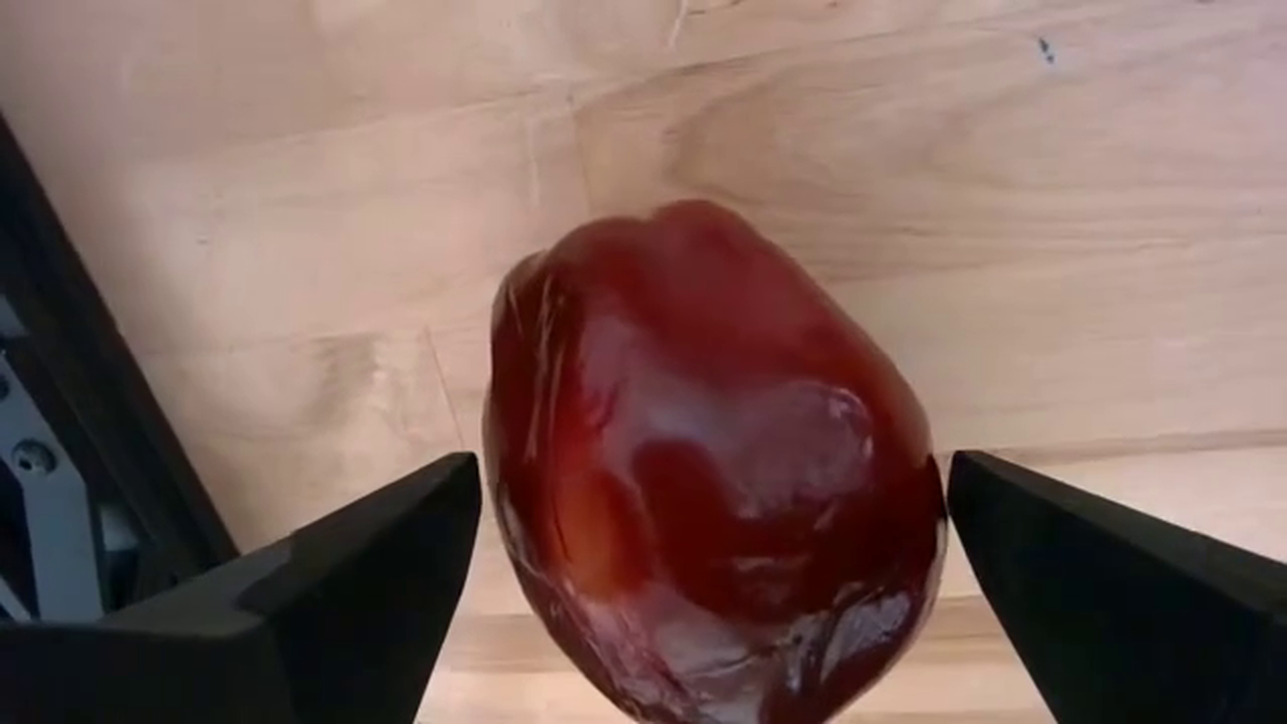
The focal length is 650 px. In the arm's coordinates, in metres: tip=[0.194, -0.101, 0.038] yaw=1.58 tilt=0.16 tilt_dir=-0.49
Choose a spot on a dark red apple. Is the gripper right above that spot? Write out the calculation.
Dark red apple: at (714, 463)
Spot straight below the gripper: (708, 481)
Gap right in the picture ~ 0.000 m
Gap up in the picture ~ 0.018 m
Picture right, in the arm's axes = (cos(yaw), sin(yaw)) = (cos(1.58), sin(1.58)) = (-0.009, 1.000)
Picture up, in the arm's axes = (-sin(yaw), cos(yaw)) = (-1.000, -0.009)
Move = gap right * picture right + gap up * picture up = 0.000 * (-0.009, 1.000) + 0.018 * (-1.000, -0.009) = (-0.018, 0.000) m
Goal = tip + move = (0.194, -0.101) + (-0.018, 0.000) = (0.176, -0.101) m
Length of the move = sqrt((-0.018)**2 + 0.000**2) = 0.018 m
Lined up (within 0.02 m)? 0.018 < 0.02, so yes
